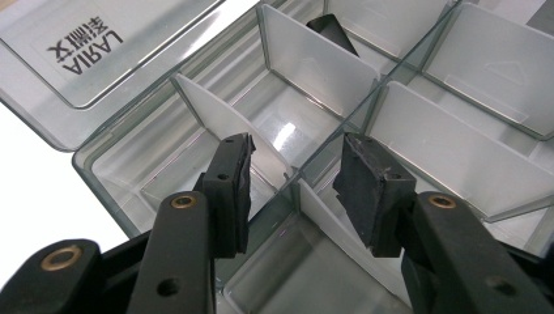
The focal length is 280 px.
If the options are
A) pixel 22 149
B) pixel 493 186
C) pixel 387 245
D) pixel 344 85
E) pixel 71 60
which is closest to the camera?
pixel 387 245

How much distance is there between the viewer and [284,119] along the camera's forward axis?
14.6cm

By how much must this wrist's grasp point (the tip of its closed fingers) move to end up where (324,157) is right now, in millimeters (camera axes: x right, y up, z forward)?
(6, 2, -14)

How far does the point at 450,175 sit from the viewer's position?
0.11m

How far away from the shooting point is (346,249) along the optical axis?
4.18 inches

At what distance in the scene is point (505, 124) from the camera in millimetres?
133

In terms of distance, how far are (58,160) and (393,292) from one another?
17.4 cm

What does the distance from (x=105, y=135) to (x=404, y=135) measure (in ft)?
0.38

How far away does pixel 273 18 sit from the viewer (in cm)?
12.1

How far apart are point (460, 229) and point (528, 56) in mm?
98

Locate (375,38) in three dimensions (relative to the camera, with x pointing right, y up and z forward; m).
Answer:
(0.054, 0.064, 0.154)

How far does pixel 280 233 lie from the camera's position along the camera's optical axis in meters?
0.12

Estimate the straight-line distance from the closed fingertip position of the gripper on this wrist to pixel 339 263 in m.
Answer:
0.04

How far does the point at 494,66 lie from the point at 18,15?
29.3cm

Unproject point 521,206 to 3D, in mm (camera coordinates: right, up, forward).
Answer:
(84, -17, 97)

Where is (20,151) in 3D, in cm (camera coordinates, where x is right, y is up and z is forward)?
(-14.1, 0.3, 15.5)

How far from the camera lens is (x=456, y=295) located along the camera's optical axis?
42mm

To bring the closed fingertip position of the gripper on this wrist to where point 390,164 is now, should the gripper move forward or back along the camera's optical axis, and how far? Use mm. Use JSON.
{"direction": "back", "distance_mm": 41}

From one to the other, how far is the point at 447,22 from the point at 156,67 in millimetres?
151

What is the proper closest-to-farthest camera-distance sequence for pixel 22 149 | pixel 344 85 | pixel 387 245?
pixel 387 245 → pixel 344 85 → pixel 22 149

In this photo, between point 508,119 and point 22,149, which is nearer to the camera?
point 508,119

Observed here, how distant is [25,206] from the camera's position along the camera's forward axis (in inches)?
5.55

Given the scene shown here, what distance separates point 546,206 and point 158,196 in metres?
0.15

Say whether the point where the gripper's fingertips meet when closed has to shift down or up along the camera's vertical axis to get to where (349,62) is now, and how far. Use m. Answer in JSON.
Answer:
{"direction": "up", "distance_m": 0.038}

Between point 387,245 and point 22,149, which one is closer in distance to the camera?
point 387,245

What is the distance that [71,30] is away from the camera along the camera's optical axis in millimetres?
189
